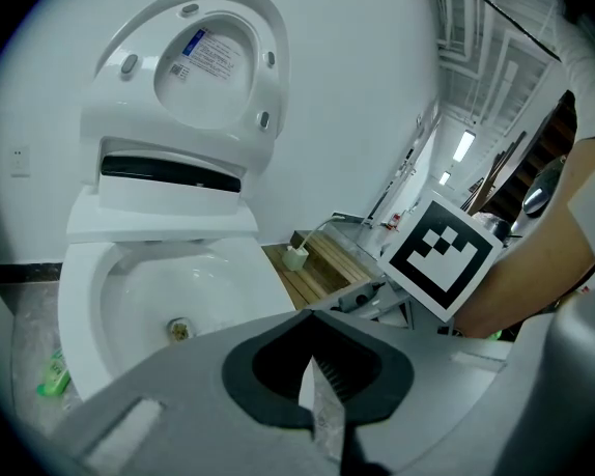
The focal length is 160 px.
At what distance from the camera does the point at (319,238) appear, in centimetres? Depth: 113.4 cm.
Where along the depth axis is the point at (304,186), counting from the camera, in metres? Its depth is about 0.851 m.
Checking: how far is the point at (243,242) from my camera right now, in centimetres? 37.8 cm from the camera.
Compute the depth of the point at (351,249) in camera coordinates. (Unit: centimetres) I'd estimate 117.9 cm.
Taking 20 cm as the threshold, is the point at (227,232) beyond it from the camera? yes
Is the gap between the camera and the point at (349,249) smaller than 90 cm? no
